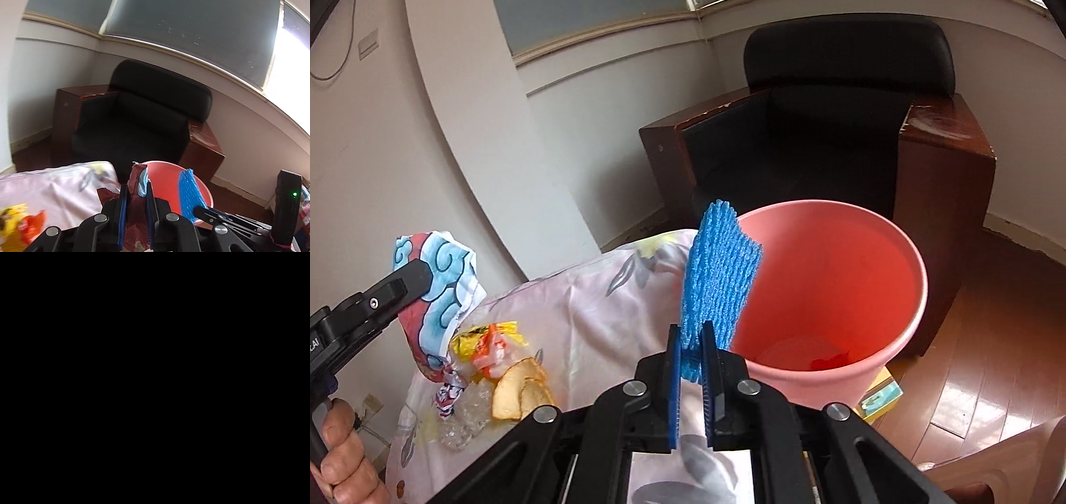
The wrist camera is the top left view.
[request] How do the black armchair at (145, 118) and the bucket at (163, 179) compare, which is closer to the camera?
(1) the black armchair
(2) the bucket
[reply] 2
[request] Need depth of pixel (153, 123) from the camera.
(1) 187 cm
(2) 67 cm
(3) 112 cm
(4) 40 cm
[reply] 3
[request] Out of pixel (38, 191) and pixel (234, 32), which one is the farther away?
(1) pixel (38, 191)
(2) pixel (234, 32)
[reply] 2
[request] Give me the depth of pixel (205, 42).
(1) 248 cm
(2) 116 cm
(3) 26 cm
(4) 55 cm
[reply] 2
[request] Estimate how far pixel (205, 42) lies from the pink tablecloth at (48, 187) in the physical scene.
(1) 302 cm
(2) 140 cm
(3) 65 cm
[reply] 2
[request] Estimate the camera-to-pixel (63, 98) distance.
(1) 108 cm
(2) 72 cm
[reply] 2
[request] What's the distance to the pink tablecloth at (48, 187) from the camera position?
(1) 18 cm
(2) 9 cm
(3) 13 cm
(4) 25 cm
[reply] 4
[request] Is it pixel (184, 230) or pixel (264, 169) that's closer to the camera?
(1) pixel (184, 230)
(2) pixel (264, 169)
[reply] 1
